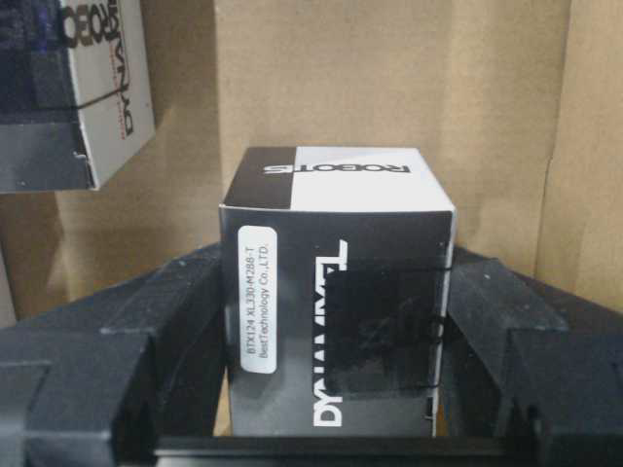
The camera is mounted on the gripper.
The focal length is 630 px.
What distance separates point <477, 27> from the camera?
164 mm.
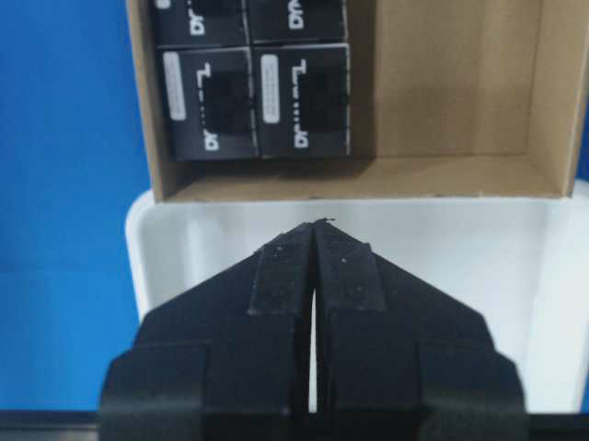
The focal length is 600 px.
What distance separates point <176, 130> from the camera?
324 mm.
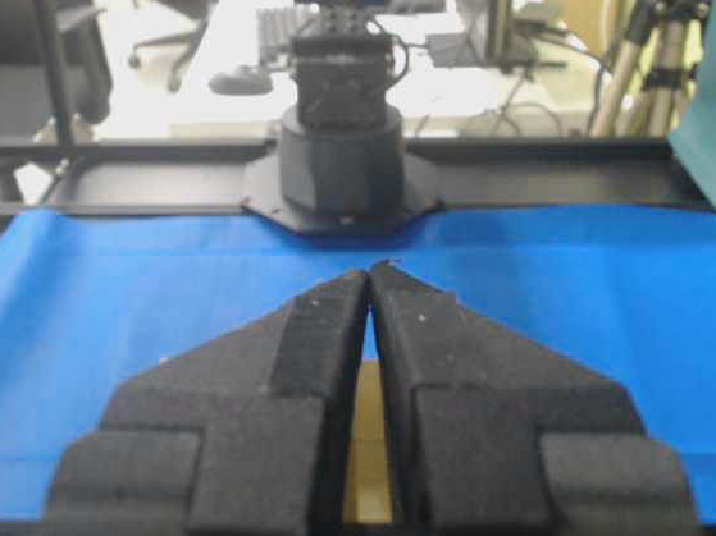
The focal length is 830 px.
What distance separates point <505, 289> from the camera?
568 mm.
